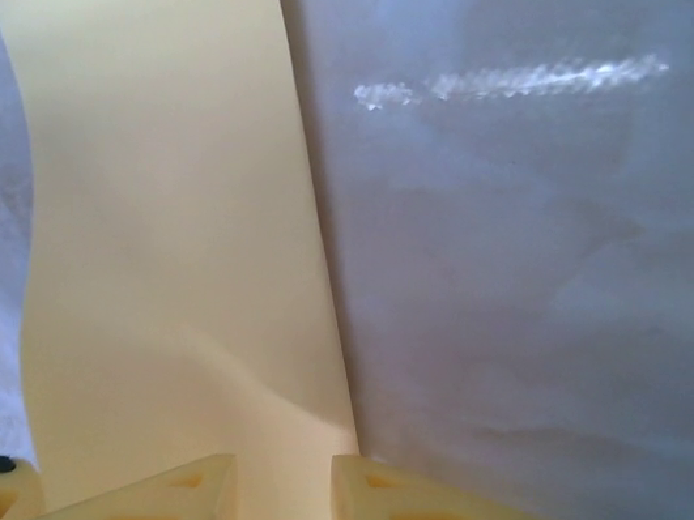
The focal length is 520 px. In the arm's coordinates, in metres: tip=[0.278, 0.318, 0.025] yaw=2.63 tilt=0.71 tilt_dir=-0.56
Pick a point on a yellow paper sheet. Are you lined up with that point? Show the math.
Yellow paper sheet: pixel (179, 342)
Where the gripper would land if lowered vertically: (327, 441)
Gap right in the picture ≈ -0.045 m
Gap up in the picture ≈ 0.006 m
Picture right, in the arm's axes = (cos(yaw), sin(yaw)) = (cos(2.63), sin(2.63)) = (-0.872, 0.490)
Picture up, in the arm's axes = (-sin(yaw), cos(yaw)) = (-0.490, -0.872)
Move = gap right × picture right + gap up × picture up = -0.045 × (-0.872, 0.490) + 0.006 × (-0.490, -0.872) = (0.036, -0.027) m
Goal = tip + move = (0.278, 0.318) + (0.036, -0.027) = (0.314, 0.291) m
Distance to move = √(0.036² + (-0.027)²) = 0.045 m
Lined up (within 0.02 m)? 0.045 ≥ 0.02, so no
